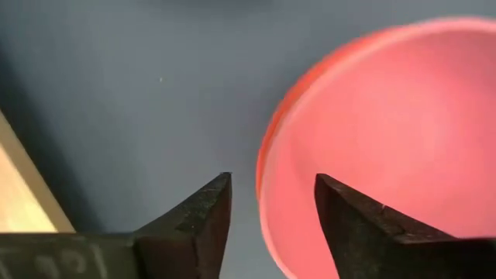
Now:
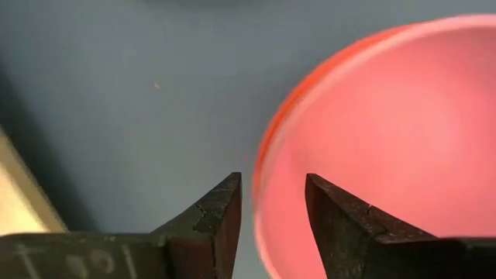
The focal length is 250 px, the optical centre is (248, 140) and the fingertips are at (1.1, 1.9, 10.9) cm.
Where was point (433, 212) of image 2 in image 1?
[427, 207]
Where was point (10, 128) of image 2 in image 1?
[17, 123]
